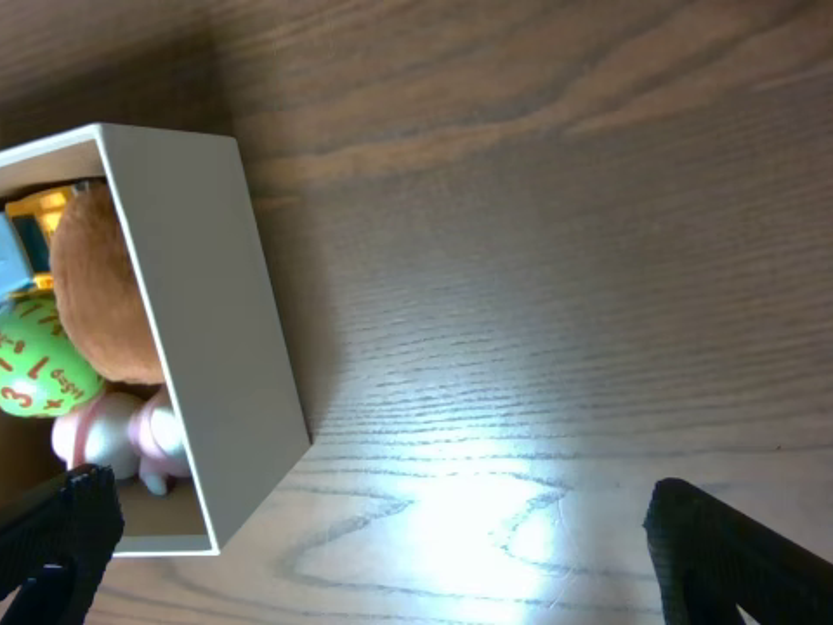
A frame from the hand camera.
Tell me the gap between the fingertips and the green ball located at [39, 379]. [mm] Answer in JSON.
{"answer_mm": 270}
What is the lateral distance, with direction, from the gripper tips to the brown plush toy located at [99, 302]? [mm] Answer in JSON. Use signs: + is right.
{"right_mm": -126}
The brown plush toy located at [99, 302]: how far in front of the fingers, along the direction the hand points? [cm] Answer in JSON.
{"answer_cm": 15.8}
